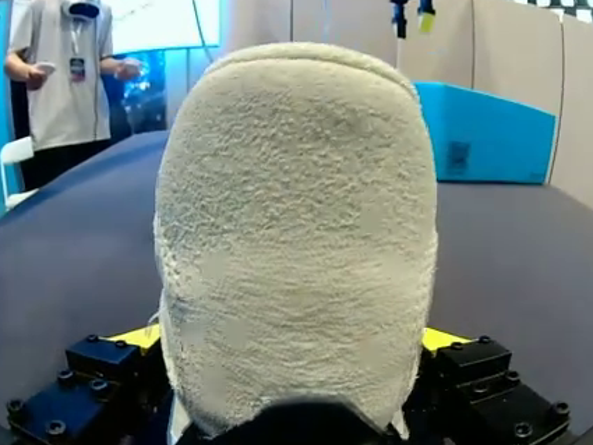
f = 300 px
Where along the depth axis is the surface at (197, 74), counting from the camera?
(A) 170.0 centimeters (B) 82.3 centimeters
(A) 170.0 centimeters
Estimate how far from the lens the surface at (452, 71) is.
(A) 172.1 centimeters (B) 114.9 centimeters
(A) 172.1 centimeters
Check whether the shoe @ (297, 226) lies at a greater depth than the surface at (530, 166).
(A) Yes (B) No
(B) No
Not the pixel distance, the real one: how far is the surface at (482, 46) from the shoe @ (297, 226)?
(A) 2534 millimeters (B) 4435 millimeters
(A) 2534 millimeters
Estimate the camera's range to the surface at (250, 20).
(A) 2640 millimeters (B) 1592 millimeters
(B) 1592 millimeters
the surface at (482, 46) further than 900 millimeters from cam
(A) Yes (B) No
(A) Yes
